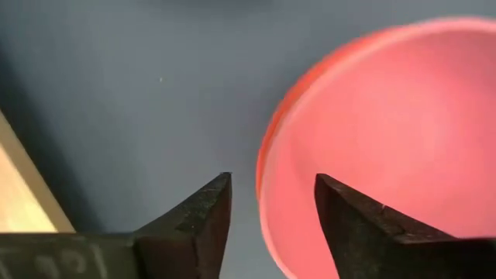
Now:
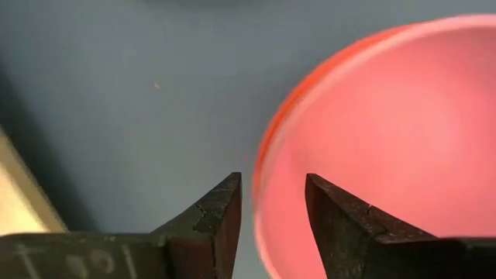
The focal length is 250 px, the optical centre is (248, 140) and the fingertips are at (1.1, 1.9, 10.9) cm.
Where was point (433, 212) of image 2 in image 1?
[427, 207]
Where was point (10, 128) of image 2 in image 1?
[17, 123]
